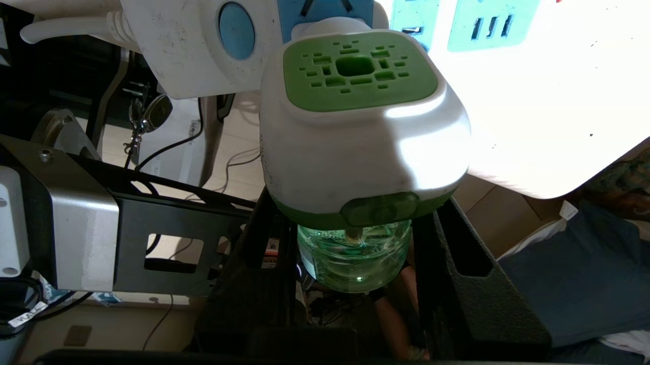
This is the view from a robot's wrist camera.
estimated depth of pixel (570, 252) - 1048 mm
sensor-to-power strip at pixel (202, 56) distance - 125 mm
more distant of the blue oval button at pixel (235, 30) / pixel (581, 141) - pixel (581, 141)
